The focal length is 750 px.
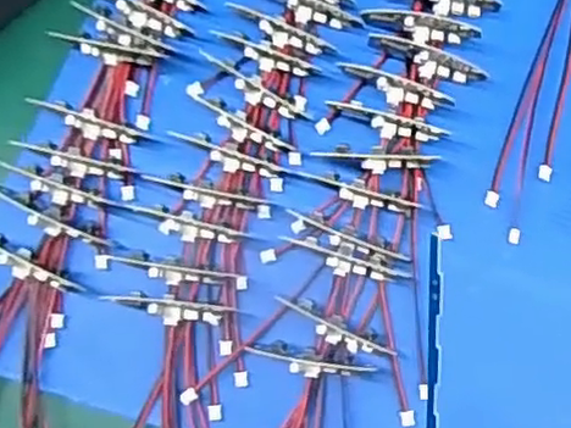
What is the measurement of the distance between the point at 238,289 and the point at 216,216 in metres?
0.04

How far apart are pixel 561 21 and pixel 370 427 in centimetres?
23.7

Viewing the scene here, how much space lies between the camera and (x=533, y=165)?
374 millimetres

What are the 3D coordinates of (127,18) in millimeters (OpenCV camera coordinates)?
(-77, -100, 433)

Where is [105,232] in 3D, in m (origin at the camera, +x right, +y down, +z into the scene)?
(-0.088, 0.011, 0.422)

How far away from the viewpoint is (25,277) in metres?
0.41

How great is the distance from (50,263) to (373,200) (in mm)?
164

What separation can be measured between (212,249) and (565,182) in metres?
0.18

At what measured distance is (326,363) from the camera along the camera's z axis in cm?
35.9

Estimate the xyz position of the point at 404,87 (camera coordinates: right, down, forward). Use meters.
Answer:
(0.060, -0.064, 0.381)

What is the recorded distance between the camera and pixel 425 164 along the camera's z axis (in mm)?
383

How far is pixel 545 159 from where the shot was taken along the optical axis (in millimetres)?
374

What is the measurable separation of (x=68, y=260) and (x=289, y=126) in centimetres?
13.0

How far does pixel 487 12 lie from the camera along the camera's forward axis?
15.79 inches

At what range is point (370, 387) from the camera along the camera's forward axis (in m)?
0.36

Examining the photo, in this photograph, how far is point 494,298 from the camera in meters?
0.36

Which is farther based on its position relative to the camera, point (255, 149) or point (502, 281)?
point (255, 149)

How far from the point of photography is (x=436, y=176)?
0.39 m

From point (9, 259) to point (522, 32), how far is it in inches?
11.05
